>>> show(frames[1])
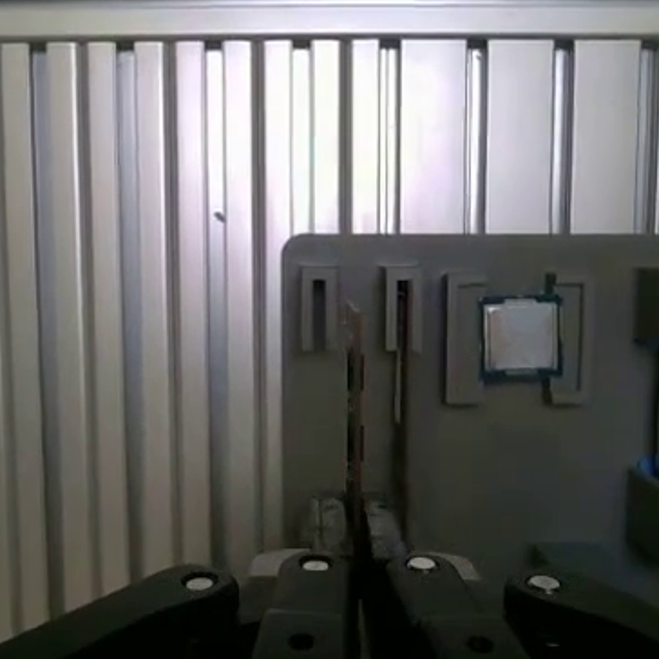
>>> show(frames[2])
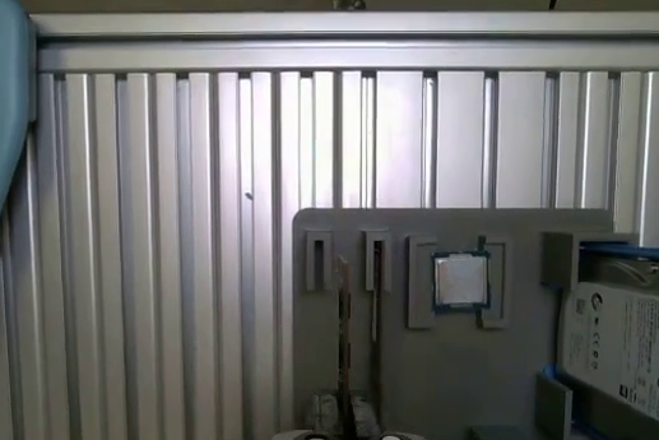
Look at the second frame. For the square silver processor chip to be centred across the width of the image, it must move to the left.
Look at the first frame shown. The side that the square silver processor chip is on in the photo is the right.
